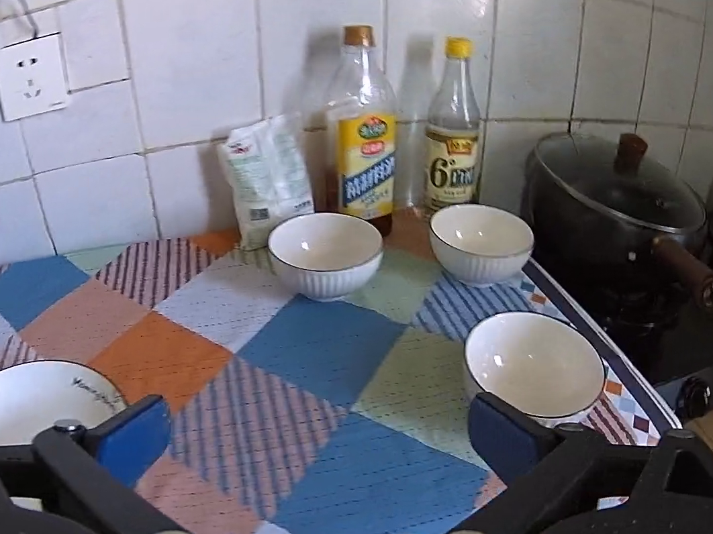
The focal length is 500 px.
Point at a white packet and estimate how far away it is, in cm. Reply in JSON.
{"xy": [264, 162], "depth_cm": 56.7}
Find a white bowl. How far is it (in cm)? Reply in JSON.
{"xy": [342, 247], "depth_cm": 54.3}
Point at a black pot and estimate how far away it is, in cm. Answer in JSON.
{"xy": [603, 208], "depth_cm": 48.2}
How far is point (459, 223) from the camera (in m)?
0.565
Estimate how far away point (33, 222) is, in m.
0.578
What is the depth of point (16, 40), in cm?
44.4
